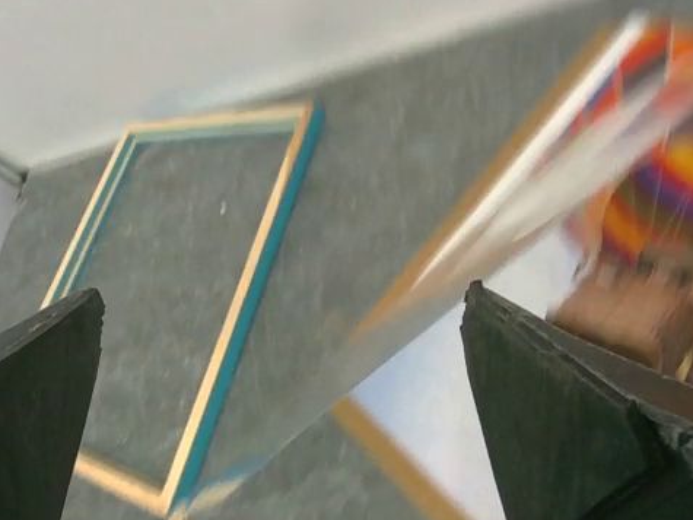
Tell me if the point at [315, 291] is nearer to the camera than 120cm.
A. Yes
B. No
A.
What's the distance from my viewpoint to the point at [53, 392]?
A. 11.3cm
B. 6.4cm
A.
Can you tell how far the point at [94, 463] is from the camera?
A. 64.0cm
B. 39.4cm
A.
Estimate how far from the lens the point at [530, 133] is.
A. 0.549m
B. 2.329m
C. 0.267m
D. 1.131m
A.
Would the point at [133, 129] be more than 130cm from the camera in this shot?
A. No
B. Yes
A.
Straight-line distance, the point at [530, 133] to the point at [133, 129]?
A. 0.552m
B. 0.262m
A.
